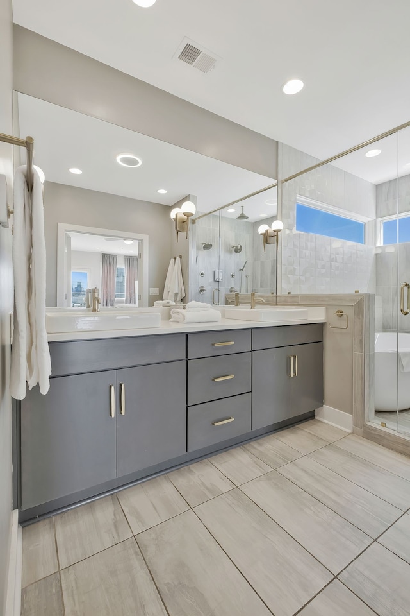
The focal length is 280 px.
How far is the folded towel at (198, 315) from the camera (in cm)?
182.0
